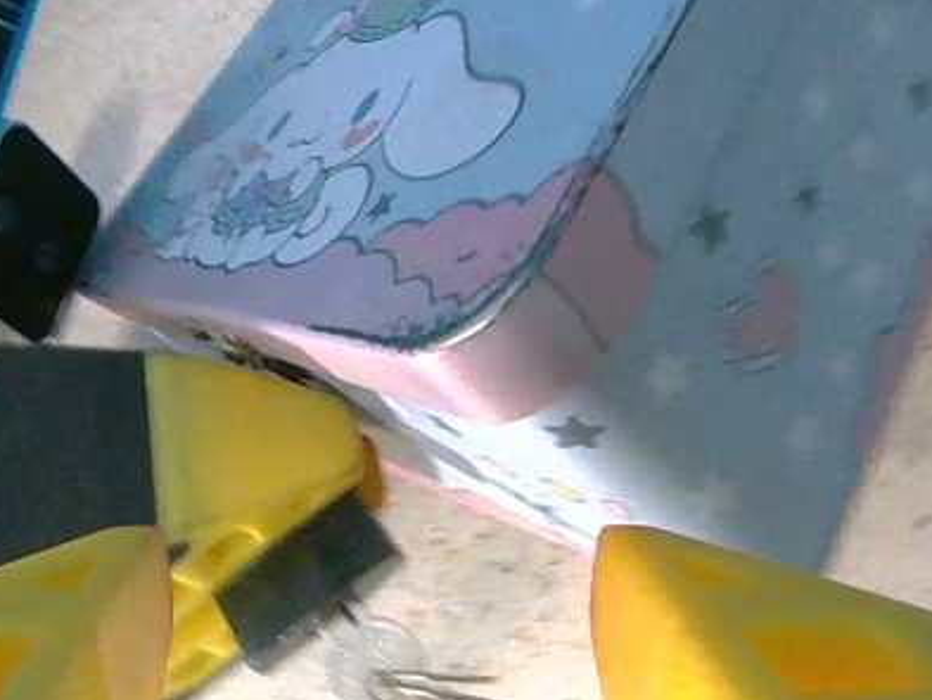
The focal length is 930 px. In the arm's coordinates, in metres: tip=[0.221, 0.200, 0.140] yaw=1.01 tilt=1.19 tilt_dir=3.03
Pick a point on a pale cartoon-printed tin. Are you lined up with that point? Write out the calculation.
Pale cartoon-printed tin: at (582, 167)
Spot straight below the gripper: (900, 658)
Offset right in the image ≈ 0.024 m, after correcting for the viewing angle (in raw pixels, the point is left of the landing spot)
Offset up in the image ≈ 0.041 m
Image right, in the arm's axes = (cos(yaw), sin(yaw)) = (cos(1.01), sin(1.01)) = (0.532, 0.847)
Image up, in the arm's axes = (-sin(yaw), cos(yaw)) = (-0.847, 0.532)
Move = offset right * image right + offset up * image up = 0.024 * (0.532, 0.847) + 0.041 * (-0.847, 0.532) = (-0.022, 0.042) m
Target = tip + move = (0.221, 0.200) + (-0.022, 0.042) = (0.199, 0.242) m
Distance to move = sqrt((-0.022)^2 + 0.042^2) = 0.047 m
Lined up (within 0.02 m)? 0.047 >= 0.02, so no
